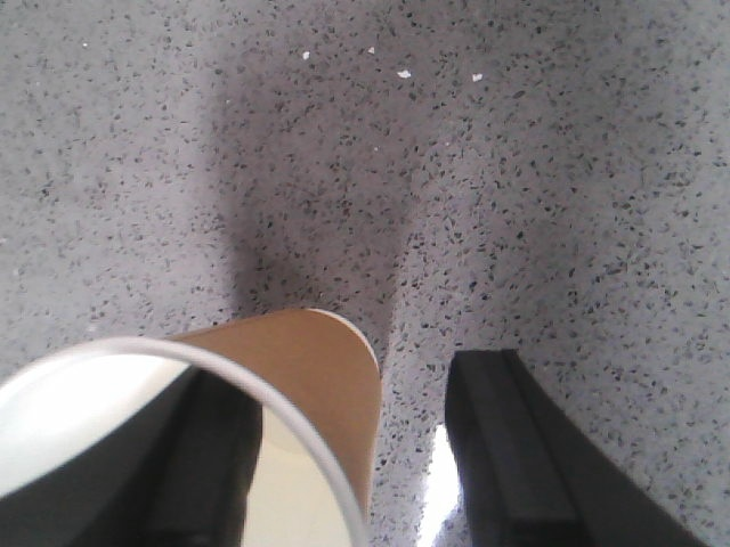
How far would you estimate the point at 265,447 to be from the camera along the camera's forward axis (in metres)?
0.18

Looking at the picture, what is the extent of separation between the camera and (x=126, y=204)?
259mm

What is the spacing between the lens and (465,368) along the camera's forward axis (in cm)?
10.1

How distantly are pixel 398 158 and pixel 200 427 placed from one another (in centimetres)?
17.1

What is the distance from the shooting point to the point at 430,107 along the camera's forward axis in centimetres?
23.2

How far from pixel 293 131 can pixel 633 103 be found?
0.14 m

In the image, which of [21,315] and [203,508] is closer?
[203,508]

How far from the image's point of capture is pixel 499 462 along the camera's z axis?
0.08 metres

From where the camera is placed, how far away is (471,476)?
3.62 inches

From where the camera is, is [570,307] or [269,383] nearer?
[269,383]

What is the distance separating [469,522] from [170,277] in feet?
0.63

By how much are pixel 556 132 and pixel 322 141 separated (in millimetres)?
95

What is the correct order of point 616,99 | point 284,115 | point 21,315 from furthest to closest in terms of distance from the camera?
point 21,315
point 284,115
point 616,99

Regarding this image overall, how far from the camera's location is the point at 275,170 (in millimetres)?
245

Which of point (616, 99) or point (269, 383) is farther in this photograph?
point (616, 99)

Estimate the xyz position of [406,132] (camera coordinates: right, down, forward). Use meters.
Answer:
(0.023, -0.049, 0.234)

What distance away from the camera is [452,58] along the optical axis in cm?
22.9

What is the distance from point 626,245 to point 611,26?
0.278ft

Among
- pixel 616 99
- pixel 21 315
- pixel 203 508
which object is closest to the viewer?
pixel 203 508

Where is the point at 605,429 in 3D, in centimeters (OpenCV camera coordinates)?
(10.0, 7.0, 22.4)

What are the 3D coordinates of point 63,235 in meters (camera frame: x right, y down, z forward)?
(-0.135, -0.007, 0.266)

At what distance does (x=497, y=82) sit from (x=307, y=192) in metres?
0.09

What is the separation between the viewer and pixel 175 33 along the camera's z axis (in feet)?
0.82
